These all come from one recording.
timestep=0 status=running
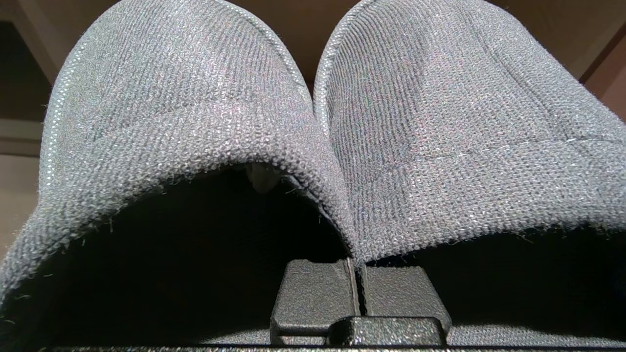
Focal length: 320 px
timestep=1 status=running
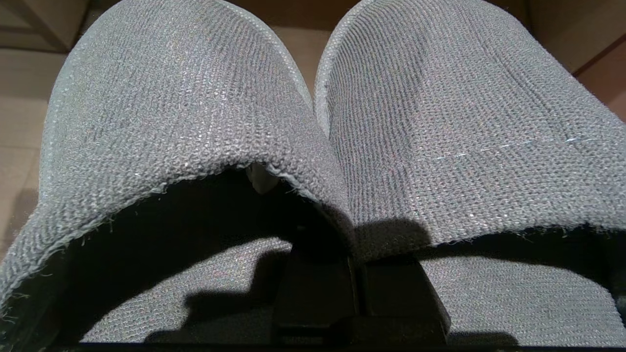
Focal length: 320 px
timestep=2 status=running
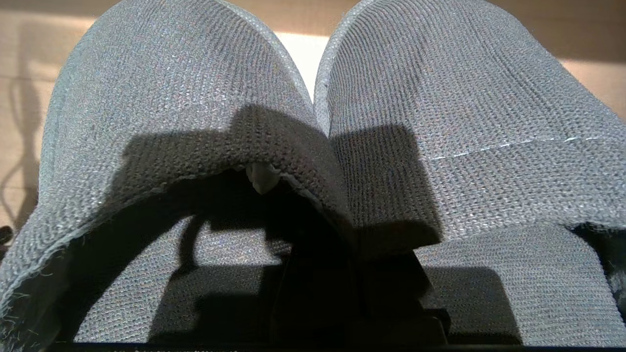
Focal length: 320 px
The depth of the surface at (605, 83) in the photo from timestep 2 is 56.3 cm.
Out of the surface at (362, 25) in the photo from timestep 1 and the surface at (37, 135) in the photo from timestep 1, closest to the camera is the surface at (362, 25) in the photo from timestep 1.
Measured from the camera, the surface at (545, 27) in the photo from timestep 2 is 56.4 cm away.
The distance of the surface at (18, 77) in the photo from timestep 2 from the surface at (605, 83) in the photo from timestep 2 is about 105.3 cm.
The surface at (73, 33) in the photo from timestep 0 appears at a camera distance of 72.3 cm.
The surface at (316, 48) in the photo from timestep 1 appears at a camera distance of 77.4 cm.
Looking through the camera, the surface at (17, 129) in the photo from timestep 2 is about 55.7 cm away.
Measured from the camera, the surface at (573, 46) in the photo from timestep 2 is 56.4 cm away.
